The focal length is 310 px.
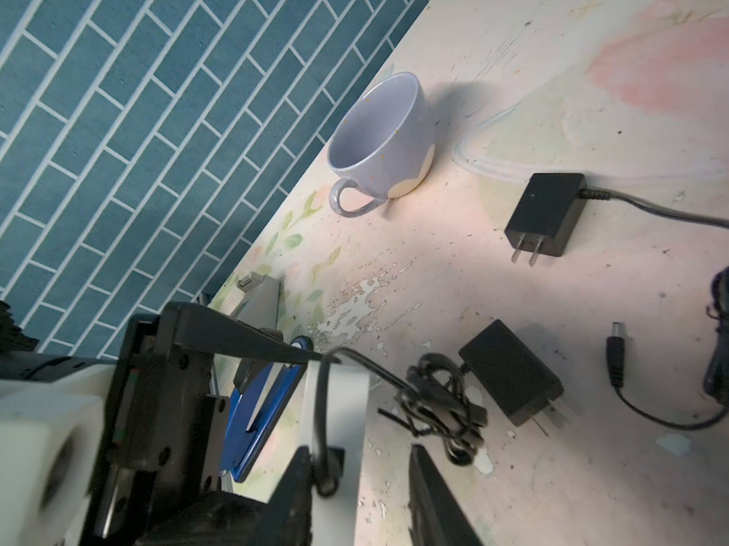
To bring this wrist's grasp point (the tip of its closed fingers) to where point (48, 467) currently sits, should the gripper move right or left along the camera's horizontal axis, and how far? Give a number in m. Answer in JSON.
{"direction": "left", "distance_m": 0.073}

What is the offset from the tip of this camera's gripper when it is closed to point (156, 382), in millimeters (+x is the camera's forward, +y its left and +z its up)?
(44, 91, 7)

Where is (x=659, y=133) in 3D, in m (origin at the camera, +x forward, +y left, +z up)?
(0.224, -0.205, 0.091)

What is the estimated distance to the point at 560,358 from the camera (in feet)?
0.64

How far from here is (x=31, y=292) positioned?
50.9cm

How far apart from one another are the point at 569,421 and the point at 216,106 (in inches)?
24.31

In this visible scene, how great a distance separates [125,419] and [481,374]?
0.19 meters

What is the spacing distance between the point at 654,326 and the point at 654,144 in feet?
0.41

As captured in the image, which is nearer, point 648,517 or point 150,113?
point 648,517

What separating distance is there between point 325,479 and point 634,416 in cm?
17.0

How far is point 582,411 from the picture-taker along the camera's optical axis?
0.581 ft

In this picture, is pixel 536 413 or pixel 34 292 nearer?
pixel 536 413

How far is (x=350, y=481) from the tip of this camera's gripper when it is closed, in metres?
0.01

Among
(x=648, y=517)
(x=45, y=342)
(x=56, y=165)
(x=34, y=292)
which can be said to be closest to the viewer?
(x=648, y=517)

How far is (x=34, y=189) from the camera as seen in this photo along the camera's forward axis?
46.2cm

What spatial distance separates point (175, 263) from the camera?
0.60 metres

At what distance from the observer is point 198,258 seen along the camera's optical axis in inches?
24.35

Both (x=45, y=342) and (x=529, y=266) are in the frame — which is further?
(x=45, y=342)

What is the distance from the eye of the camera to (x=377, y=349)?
0.29 m

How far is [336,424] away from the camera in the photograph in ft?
0.33

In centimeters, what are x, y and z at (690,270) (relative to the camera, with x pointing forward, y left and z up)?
(17.8, -18.3, 0.2)

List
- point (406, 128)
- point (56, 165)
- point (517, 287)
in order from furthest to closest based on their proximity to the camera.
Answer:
point (56, 165) > point (406, 128) > point (517, 287)

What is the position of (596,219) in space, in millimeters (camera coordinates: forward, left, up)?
(222, -162, 35)

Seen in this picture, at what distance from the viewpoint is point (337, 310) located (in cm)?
34.7

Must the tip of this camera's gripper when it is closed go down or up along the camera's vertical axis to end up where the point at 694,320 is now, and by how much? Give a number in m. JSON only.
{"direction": "up", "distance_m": 0.031}

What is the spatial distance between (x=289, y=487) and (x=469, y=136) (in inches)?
13.89

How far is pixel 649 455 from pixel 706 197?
146 mm
